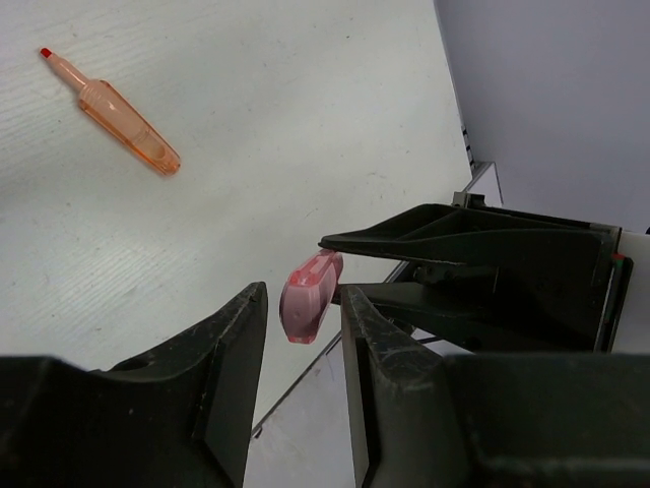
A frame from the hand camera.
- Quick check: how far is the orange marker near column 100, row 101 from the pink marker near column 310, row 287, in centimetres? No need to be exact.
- Straight line: 24cm.
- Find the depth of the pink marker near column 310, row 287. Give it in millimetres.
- Roughly 139mm.
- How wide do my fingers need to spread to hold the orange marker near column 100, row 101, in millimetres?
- 25mm, roughly.
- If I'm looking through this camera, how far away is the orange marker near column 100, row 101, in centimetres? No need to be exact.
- 29cm, roughly.
